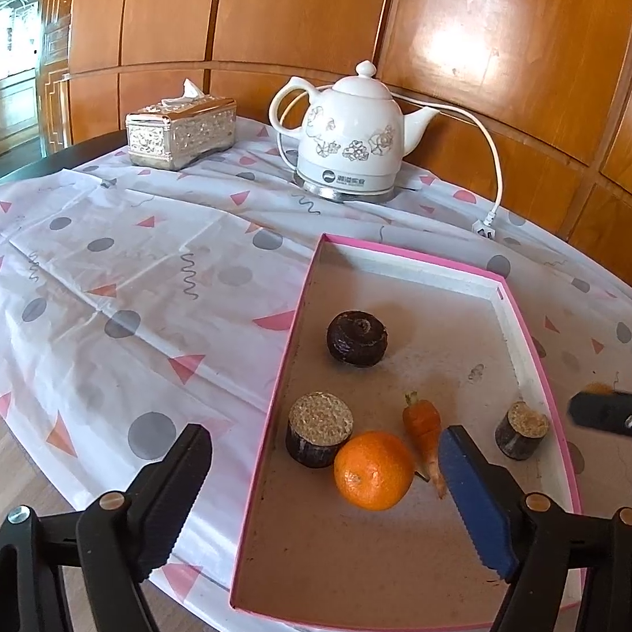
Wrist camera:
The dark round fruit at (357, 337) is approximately 4.2 centimeters in width.
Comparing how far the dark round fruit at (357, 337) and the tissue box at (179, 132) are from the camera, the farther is the tissue box.
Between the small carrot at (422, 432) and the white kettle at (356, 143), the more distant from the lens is the white kettle.
